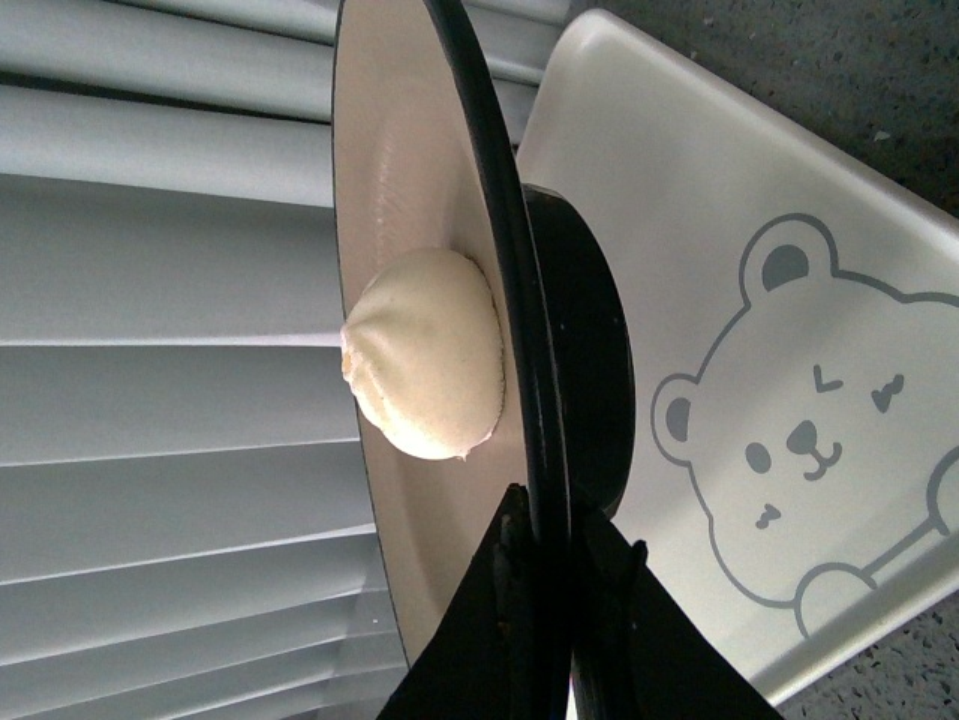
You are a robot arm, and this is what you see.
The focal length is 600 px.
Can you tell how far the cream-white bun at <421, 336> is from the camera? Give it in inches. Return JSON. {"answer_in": 5.6}
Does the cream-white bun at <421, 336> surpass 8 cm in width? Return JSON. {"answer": false}
